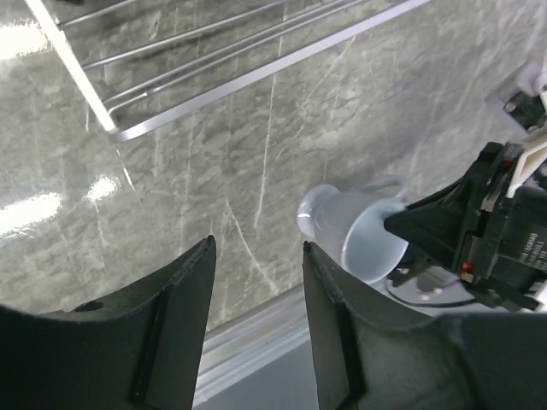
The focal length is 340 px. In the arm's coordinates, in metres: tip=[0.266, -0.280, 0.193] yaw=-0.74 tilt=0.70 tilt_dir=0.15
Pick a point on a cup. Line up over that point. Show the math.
Cup: at (344, 221)
Spot straight below the gripper: (172, 163)
Gap right in the image: about 0.138 m
Gap up in the image: about -0.053 m
Image right, in the arm's axes = (cos(yaw), sin(yaw)) = (cos(-0.74), sin(-0.74)) = (0.738, -0.674)
Image up, in the arm's axes = (-sin(yaw), cos(yaw)) = (0.674, 0.738)
Move = gap right * image right + gap up * image up = 0.138 * (0.738, -0.674) + (-0.053) * (0.674, 0.738) = (0.066, -0.132) m
New position = tip + move = (0.266, -0.280) + (0.066, -0.132) = (0.332, -0.412) m
Length of the move = sqrt(0.066^2 + (-0.132)^2) = 0.148 m
Lined up before the move (within 0.02 m)? 0.148 >= 0.02, so no
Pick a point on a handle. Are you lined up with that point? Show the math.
Handle: at (386, 181)
Spot straight below the gripper: (172, 163)
Gap right in the image: about 0.262 m
Gap up in the image: about -0.048 m
Image right, in the arm's axes = (cos(yaw), sin(yaw)) = (cos(-0.74), sin(-0.74)) = (0.738, -0.674)
Image up, in the arm's axes = (-sin(yaw), cos(yaw)) = (0.674, 0.738)
Move = gap right * image right + gap up * image up = 0.262 * (0.738, -0.674) + (-0.048) * (0.674, 0.738) = (0.161, -0.212) m
New position = tip + move = (0.266, -0.280) + (0.161, -0.212) = (0.427, -0.492) m
Length of the move = sqrt(0.161^2 + (-0.212)^2) = 0.266 m
Lined up (within 0.02 m)? 0.266 >= 0.02, so no
